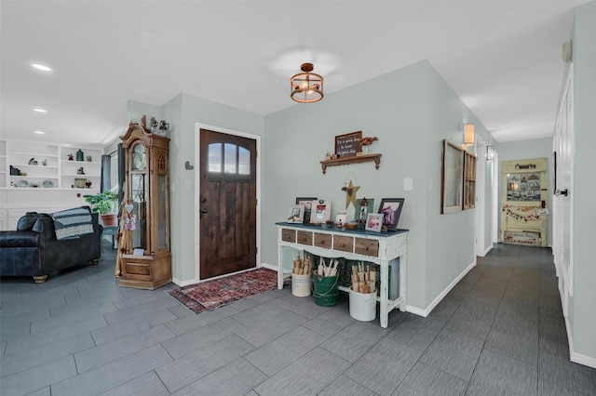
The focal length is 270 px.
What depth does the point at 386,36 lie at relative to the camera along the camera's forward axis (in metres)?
2.19

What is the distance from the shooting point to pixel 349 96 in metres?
3.15

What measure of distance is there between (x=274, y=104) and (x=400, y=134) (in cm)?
188

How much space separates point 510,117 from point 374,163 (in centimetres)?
318

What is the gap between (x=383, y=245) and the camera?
2354 mm

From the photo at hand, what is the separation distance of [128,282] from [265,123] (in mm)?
2930

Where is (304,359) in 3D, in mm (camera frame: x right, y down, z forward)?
(50, 1151, 1909)

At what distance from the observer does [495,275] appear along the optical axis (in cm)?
383

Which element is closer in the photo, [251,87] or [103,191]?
[251,87]

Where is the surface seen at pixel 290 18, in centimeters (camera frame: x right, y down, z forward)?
(-6, -133, 197)

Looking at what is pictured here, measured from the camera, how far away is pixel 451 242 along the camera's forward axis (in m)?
3.28

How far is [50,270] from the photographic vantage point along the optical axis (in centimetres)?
366

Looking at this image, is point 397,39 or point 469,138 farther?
point 469,138

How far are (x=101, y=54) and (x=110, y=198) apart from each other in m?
4.32

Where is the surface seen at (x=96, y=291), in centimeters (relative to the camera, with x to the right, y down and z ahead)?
(-244, 113, 325)

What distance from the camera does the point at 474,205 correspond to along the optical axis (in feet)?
13.7

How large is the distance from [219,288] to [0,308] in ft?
7.06

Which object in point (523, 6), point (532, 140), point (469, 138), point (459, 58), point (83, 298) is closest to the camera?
point (523, 6)

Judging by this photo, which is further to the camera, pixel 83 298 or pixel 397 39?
pixel 83 298

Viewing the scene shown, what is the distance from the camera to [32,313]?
2.62m

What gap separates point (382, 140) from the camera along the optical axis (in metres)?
2.87

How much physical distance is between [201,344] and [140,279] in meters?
1.77

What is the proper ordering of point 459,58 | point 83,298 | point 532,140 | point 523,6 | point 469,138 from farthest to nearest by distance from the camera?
point 532,140 > point 469,138 > point 83,298 > point 459,58 > point 523,6
